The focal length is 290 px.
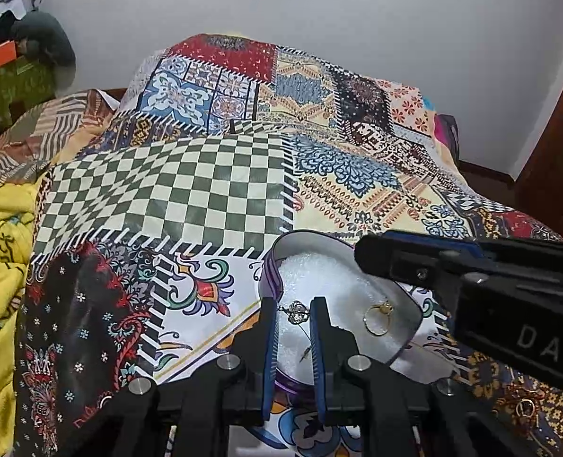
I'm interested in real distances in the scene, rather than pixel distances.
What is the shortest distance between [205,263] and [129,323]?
63 millimetres

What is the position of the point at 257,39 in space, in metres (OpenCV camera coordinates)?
(-0.122, -0.885, 1.154)

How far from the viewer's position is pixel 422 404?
2.35 inches

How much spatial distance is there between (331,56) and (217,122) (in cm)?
105.7

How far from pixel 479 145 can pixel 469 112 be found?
11.70 inches

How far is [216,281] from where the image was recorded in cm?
17.6

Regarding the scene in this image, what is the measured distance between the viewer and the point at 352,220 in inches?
8.79

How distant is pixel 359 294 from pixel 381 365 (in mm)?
98

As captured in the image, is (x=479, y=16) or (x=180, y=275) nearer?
(x=180, y=275)

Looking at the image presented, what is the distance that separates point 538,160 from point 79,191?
7.712ft

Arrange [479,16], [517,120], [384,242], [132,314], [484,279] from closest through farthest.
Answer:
1. [484,279]
2. [384,242]
3. [132,314]
4. [479,16]
5. [517,120]

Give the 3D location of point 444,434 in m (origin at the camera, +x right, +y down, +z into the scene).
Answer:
(0.037, 0.048, 0.047)

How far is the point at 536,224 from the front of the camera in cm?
26.3

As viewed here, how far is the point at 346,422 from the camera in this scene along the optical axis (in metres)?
0.06

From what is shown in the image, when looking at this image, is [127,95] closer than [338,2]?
Yes

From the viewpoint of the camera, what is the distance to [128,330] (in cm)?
14.5

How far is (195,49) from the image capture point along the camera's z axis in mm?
518

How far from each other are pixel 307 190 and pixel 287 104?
0.37 meters

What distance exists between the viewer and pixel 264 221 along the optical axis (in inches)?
8.62

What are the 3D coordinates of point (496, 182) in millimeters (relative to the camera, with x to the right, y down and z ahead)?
(1607, -356, 1727)

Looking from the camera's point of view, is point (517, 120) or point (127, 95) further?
point (517, 120)

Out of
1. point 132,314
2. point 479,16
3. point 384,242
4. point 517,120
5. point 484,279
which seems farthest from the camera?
point 517,120

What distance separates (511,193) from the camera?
168.3 cm
